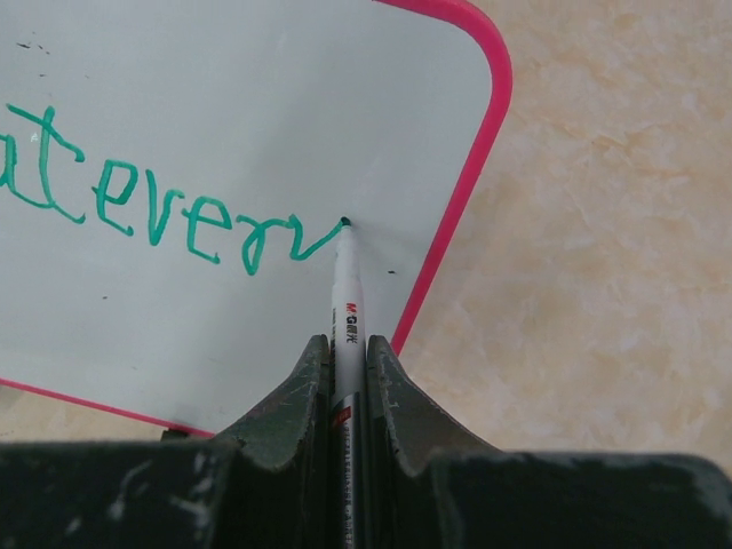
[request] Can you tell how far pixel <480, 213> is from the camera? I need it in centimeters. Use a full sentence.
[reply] Pixel <480, 213> is at a depth of 36.9cm.
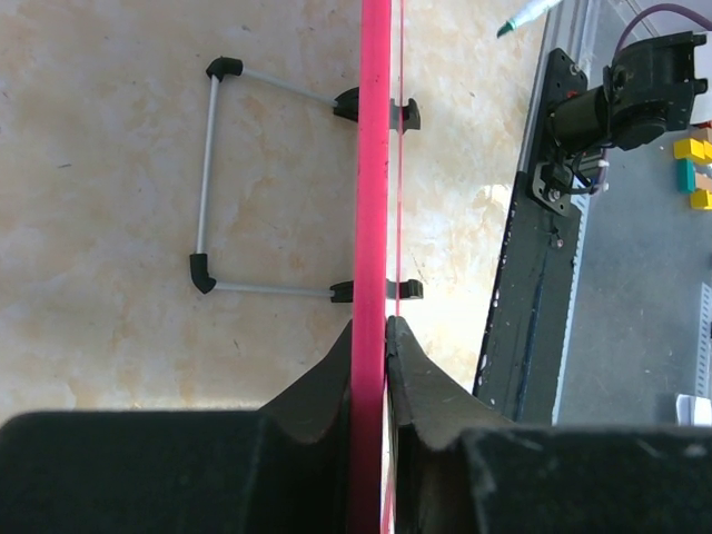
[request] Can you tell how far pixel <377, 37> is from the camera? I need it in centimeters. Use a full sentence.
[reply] Pixel <377, 37> is at a depth of 10.0cm.
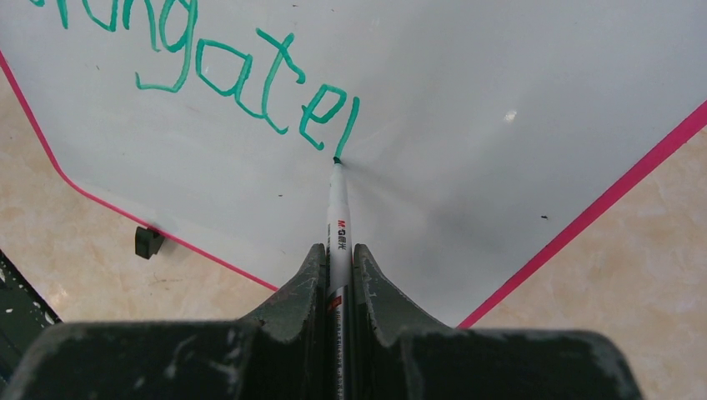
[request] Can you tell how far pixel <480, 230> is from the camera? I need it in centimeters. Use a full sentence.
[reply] Pixel <480, 230> is at a depth of 17.7cm.
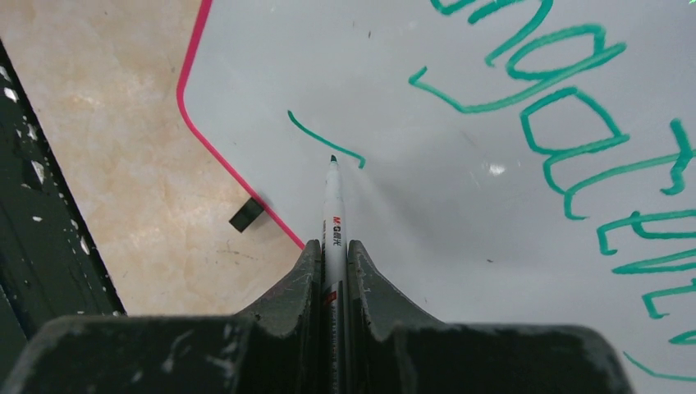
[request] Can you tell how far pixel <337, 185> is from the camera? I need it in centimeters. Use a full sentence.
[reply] Pixel <337, 185> is at a depth of 16.0cm.
